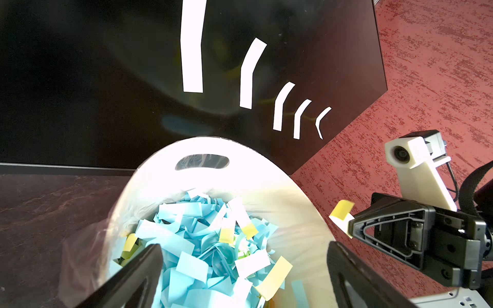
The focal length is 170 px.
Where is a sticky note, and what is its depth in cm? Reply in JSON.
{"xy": [271, 284], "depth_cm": 21.6}
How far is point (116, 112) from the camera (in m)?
0.182
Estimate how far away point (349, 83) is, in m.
0.342
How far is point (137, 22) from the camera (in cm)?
13.8
